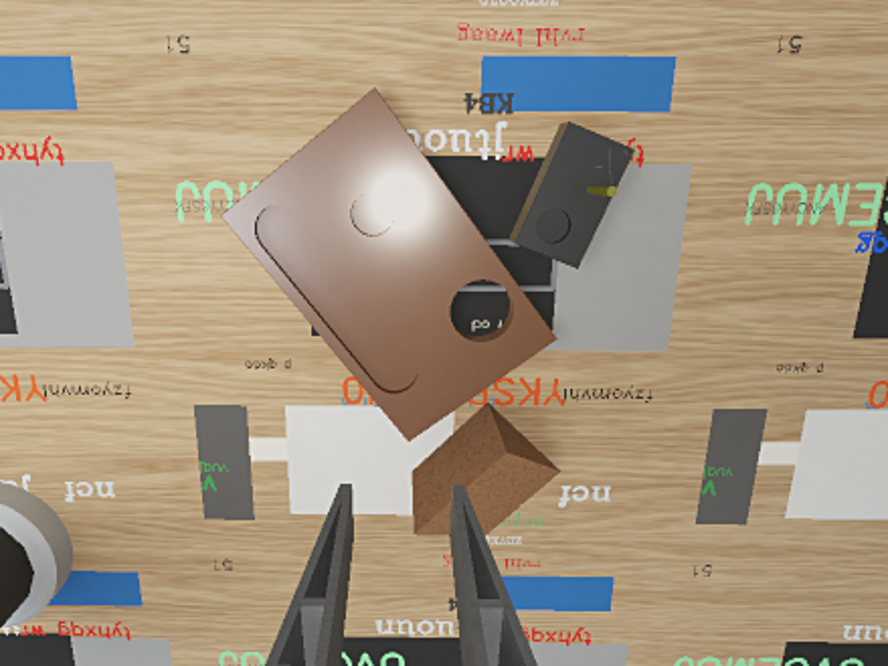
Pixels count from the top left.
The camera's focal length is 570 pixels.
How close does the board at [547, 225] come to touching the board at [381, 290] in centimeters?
1.0 cm
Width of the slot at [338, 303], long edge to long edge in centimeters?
2.6 cm
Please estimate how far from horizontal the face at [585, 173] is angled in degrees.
0 degrees
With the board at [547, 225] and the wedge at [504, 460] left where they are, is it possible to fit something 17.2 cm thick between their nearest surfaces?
no
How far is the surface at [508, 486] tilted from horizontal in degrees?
44 degrees
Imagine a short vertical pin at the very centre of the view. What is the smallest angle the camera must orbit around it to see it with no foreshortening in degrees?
74 degrees
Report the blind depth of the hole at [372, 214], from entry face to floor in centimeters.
0.7 cm
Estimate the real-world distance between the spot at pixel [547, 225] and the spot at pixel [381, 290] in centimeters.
9.0 cm
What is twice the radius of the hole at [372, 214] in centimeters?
2.2 cm
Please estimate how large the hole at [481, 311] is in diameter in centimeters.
3.3 cm
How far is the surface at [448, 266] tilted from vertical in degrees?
90 degrees
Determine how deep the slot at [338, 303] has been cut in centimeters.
0.5 cm
